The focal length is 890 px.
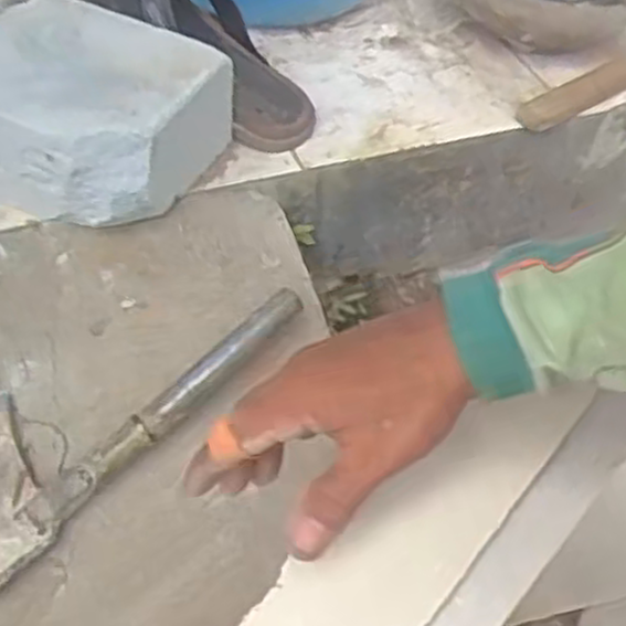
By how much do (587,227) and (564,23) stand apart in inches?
9.19

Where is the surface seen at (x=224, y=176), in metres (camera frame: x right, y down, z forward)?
(-0.080, -0.124, 0.801)

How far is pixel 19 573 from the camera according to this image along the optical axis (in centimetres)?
62.7

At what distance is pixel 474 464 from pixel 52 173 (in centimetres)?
41.5

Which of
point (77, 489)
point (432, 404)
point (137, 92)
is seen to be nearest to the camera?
point (432, 404)

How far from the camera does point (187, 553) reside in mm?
664

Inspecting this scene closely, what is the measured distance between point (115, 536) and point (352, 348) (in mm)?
311

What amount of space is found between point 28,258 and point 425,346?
0.43 m

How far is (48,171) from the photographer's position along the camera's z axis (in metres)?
0.70

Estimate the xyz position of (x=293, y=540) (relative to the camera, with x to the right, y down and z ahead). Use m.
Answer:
(-0.009, 0.107, 0.420)

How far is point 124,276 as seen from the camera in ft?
2.43

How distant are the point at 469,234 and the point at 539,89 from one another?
6.59 inches

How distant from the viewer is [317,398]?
1.417 ft

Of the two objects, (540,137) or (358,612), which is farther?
(540,137)

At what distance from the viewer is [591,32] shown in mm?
953

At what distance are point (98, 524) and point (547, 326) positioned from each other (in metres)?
0.40

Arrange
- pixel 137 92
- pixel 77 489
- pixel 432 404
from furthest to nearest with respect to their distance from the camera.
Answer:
pixel 137 92, pixel 77 489, pixel 432 404

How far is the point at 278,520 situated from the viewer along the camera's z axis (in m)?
0.70

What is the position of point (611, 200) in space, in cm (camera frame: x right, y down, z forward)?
(34.5, -13.0, 102.0)

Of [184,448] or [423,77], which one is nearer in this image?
[184,448]

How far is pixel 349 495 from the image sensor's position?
0.42 m

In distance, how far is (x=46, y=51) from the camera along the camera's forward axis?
736mm
